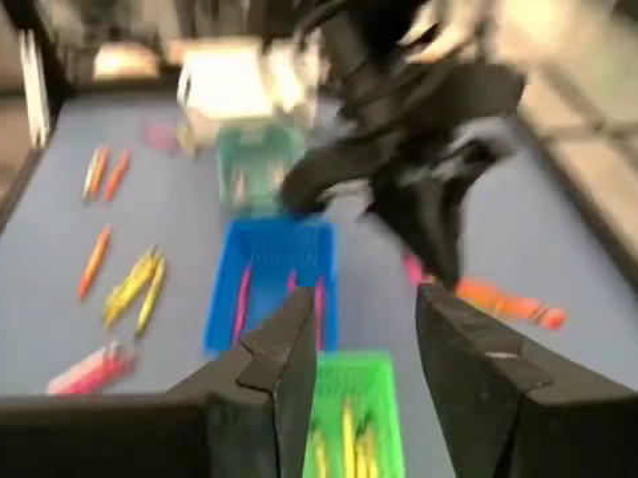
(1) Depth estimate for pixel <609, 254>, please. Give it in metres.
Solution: 0.494 m
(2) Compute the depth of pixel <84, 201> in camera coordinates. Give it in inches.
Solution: 22.1 in
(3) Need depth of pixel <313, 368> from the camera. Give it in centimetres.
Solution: 9.6 cm
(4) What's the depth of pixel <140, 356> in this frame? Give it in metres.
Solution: 0.414 m
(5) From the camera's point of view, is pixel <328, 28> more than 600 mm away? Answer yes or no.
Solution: No
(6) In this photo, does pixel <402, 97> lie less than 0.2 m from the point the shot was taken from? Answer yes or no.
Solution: No
